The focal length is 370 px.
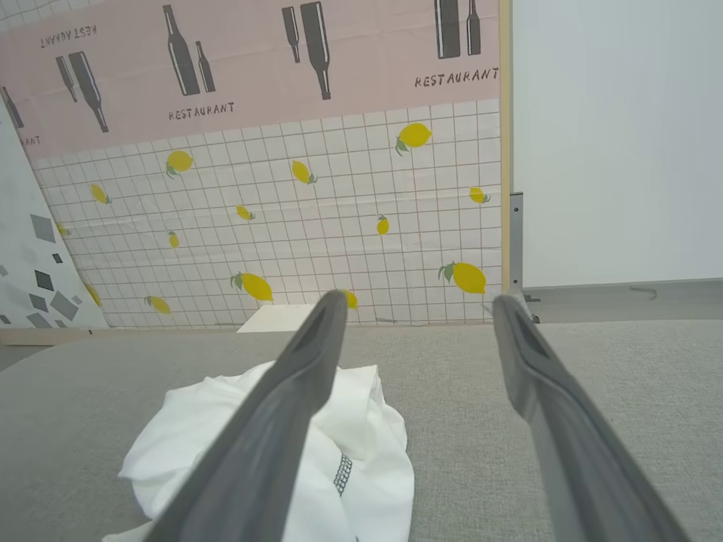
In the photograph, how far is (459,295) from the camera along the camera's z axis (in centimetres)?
93.9

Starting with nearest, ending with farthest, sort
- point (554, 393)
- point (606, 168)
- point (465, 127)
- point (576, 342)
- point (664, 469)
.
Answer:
point (554, 393), point (664, 469), point (576, 342), point (465, 127), point (606, 168)

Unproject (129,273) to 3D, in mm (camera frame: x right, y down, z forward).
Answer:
(-689, 7, 1183)

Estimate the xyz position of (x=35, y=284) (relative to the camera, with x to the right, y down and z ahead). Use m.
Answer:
(-1.057, 0.043, 1.297)

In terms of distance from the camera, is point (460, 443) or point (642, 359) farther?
point (642, 359)

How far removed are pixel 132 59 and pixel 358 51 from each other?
1.772 feet

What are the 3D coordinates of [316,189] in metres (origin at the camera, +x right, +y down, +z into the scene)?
(-0.108, -0.200, 0.926)

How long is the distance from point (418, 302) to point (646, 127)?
717mm

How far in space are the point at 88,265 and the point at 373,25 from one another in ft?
3.545

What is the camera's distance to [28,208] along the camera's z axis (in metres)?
1.167

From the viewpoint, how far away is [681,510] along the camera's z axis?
0.197 meters

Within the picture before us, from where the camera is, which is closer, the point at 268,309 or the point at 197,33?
the point at 197,33

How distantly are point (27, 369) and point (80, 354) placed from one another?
0.261ft

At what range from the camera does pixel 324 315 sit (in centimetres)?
9.8

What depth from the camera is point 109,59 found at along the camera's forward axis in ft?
3.006

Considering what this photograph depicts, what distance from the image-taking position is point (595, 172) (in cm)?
90.3

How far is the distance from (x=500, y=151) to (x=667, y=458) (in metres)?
0.681

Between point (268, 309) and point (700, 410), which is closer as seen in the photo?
point (700, 410)

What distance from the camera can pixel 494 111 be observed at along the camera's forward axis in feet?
2.473

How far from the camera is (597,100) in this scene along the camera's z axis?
837 millimetres

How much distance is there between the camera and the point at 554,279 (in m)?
1.046

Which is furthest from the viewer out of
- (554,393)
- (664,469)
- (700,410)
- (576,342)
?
(576,342)

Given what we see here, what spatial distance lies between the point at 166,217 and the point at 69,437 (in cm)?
79.7
